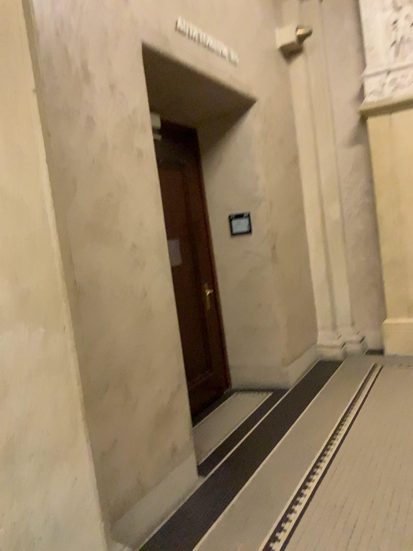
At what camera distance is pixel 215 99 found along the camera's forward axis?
381 centimetres

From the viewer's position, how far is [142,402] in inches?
96.4

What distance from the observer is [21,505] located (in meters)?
1.36

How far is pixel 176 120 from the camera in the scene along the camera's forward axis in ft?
13.1

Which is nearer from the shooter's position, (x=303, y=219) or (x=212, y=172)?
(x=212, y=172)

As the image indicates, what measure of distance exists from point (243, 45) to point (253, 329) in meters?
2.56

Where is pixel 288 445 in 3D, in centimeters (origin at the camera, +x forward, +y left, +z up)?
(314, -56, -118)

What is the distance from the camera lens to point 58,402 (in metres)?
1.50

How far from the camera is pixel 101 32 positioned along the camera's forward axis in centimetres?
236

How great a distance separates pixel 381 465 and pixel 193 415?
158cm

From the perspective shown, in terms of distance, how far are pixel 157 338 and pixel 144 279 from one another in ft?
1.12

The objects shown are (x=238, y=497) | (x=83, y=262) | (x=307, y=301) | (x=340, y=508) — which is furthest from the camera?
(x=307, y=301)

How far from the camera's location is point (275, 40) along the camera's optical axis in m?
4.73

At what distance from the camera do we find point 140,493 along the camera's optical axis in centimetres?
238

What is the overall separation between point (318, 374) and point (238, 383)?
2.62 feet

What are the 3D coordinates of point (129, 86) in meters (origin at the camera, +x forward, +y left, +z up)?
(2.56, 0.44, 1.05)

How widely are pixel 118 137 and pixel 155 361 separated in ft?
4.06

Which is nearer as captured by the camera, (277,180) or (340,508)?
(340,508)

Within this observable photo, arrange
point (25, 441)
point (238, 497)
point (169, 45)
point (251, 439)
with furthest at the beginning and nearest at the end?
point (251, 439), point (169, 45), point (238, 497), point (25, 441)

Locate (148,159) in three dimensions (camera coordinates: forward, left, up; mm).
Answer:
(2662, 342, 666)

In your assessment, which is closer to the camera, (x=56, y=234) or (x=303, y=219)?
(x=56, y=234)

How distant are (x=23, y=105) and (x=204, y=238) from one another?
2846 mm

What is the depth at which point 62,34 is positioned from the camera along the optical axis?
2.12 m
